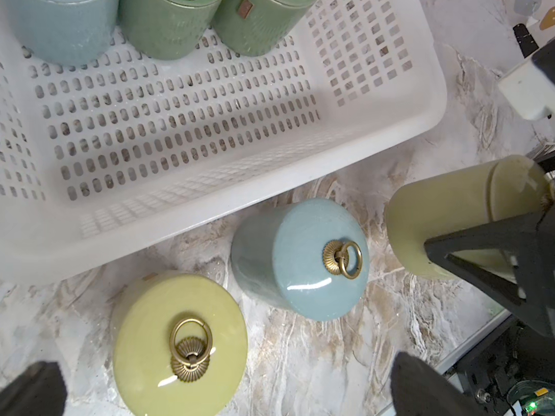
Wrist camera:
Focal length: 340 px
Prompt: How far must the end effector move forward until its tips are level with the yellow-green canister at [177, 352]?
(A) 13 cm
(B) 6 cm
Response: B

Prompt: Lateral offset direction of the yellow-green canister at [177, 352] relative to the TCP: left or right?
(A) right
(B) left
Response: B

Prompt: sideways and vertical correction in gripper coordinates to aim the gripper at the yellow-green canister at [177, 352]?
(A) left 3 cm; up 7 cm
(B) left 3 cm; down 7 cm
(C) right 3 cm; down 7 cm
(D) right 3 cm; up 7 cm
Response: B

